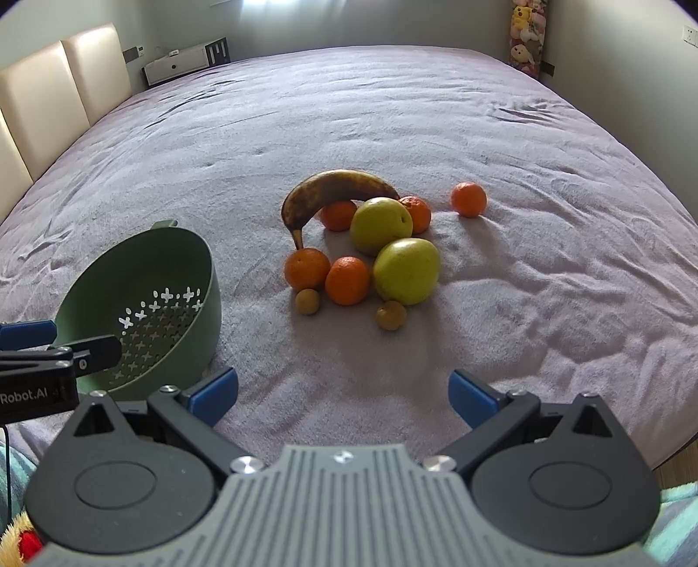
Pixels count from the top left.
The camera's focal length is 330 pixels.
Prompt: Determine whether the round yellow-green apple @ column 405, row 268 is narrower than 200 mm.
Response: yes

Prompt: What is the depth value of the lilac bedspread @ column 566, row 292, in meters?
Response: Around 0.304 m.

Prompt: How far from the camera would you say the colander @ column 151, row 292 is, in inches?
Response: Maybe 13.5 in.

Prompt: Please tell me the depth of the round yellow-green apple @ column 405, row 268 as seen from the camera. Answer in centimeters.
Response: The camera is 28.9 cm from the round yellow-green apple @ column 405, row 268.

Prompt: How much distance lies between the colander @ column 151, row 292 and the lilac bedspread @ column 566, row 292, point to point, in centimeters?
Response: Close to 48.0 cm.

